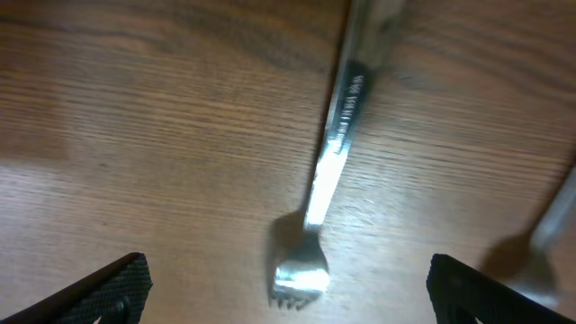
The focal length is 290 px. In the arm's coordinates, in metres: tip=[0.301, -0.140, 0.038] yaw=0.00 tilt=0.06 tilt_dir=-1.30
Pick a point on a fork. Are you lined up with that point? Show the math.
Fork: pixel (301, 274)
Spot straight below the gripper: (284, 189)
Error right in the picture ≈ 0.009 m
Error up in the picture ≈ -0.051 m
Picture right, in the arm's axes = (cos(yaw), sin(yaw)) = (cos(0.00), sin(0.00)) = (1.000, 0.000)
Picture up, in the arm's axes = (-sin(yaw), cos(yaw)) = (0.000, 1.000)
Move = error right · picture right + error up · picture up = 0.009 · (1.000, 0.000) + (-0.051) · (0.000, 1.000) = (0.009, -0.051) m
New position = tip + move = (0.301, -0.140) + (0.009, -0.051) = (0.310, -0.191) m
Length of the move = √(0.009² + (-0.051)²) = 0.052 m
Lined up (within 0.02 m)? 0.052 ≥ 0.02, so no
